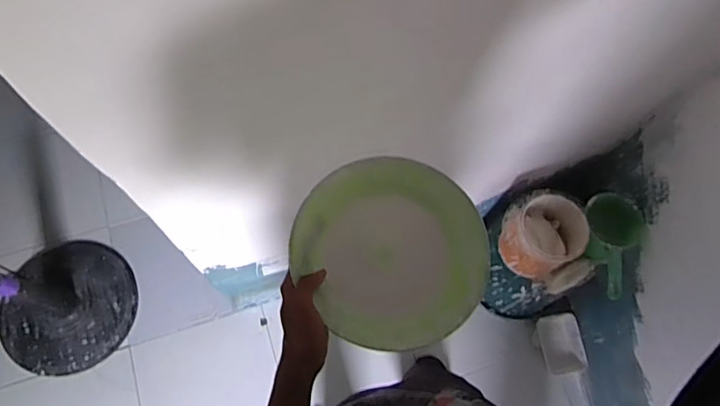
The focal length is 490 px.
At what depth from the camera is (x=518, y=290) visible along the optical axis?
132.7 cm

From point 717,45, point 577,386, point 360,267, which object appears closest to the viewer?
point 360,267

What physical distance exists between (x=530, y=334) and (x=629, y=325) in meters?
0.339

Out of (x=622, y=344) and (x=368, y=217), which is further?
(x=622, y=344)

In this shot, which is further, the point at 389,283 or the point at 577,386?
the point at 577,386

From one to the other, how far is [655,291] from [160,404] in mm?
1424

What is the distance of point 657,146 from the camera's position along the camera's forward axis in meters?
1.141

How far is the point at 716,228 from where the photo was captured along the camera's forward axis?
3.389 feet

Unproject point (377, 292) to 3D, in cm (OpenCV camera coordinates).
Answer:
(2.0, 10.1, 54.9)

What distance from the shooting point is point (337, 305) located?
532mm

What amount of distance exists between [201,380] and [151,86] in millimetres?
1124

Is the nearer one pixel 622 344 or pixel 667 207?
pixel 667 207

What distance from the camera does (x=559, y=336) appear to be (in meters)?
1.581

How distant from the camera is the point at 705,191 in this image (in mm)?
1031

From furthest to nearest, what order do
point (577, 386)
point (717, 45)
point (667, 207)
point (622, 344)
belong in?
point (577, 386) → point (622, 344) → point (667, 207) → point (717, 45)

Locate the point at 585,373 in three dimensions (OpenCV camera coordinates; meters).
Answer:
(0.723, 0.547, 1.552)

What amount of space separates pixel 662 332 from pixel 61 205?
1809 millimetres

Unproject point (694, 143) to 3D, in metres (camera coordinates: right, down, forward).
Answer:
(0.698, -0.123, 1.023)

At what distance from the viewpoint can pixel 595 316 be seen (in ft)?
4.749

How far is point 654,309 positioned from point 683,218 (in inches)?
10.53

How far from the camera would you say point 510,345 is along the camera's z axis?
5.076 ft

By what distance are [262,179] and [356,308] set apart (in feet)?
1.183

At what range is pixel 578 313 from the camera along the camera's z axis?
154.6 centimetres
